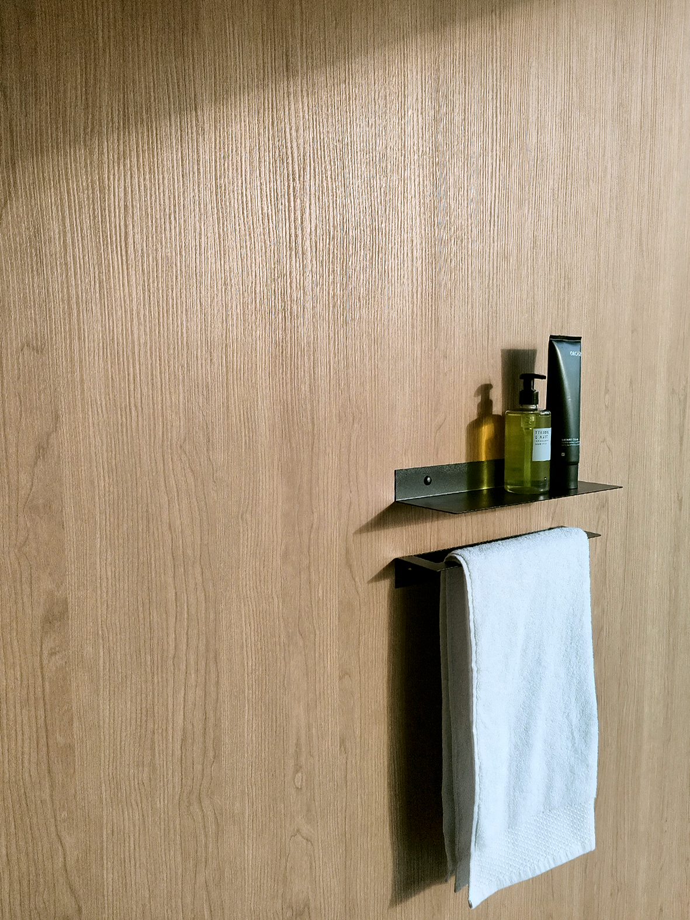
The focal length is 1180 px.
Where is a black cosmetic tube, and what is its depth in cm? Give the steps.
Position in the image: (563, 410)
Edges: (563, 336), (563, 490)
Apparent size = 490 - 336 = 154 px
Real size ≈ 20.6 cm
Distance = focal length × real size / apparent size = 1180 × 20.6 / 154 = 157.8 cm
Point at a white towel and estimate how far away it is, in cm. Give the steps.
Position in the image: (518, 709)
Edges: (510, 883), (526, 535)
Apparent size = √((526 - 510)² + (883 - 535)²) = 348 px
Real size ≈ 44.7 cm
Distance = focal length × real size / apparent size = 1180 × 44.7 / 348 = 151.6 cm
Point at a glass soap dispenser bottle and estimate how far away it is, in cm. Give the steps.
Position in the image: (527, 442)
Edges: (526, 494), (530, 373)
Apparent size = √((530 - 526)² + (494 - 373)²) = 121 px
Real size ≈ 15.7 cm
Distance = focal length × real size / apparent size = 1180 × 15.7 / 121 = 153.1 cm
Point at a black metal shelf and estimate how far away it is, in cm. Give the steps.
Position in the image: (470, 488)
Edges: (396, 486), (619, 488)
Apparent size = √((619 - 396)² + (488 - 486)²) = 223 px
Real size ≈ 28.5 cm
Distance = focal length × real size / apparent size = 1180 × 28.5 / 223 = 150.8 cm
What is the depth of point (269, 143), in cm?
133.3
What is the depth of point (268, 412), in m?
1.360
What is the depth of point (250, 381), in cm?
134.5
